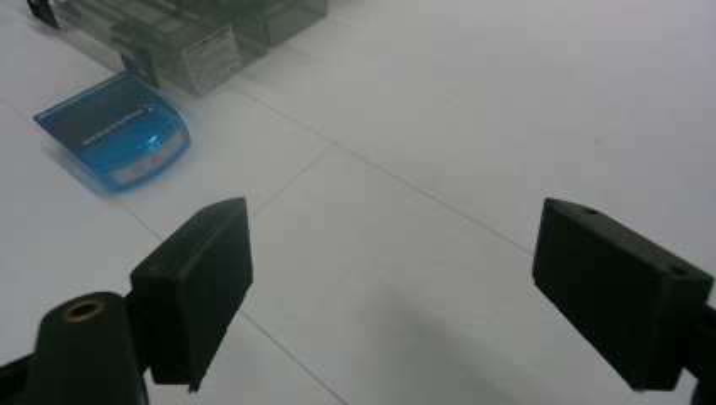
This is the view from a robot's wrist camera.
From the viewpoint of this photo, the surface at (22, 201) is 0.178m away.
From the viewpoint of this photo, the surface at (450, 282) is 0.154m away.
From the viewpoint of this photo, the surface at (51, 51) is 0.254m away.
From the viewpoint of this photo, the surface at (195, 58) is 0.203m away.
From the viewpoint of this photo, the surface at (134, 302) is 0.064m away.
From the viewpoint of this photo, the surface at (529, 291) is 0.152m away.
